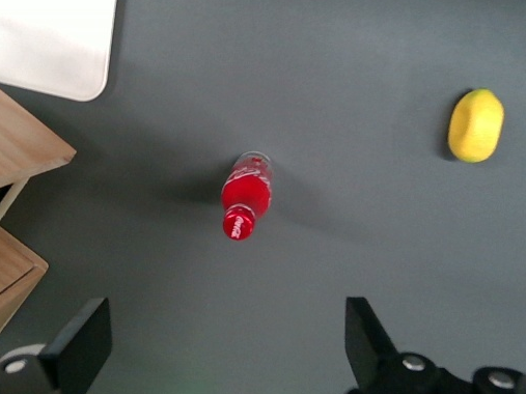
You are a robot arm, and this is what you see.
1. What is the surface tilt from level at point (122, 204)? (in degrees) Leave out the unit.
0
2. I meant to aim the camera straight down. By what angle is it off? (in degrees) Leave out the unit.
19
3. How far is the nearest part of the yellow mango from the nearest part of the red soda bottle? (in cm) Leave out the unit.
21.3
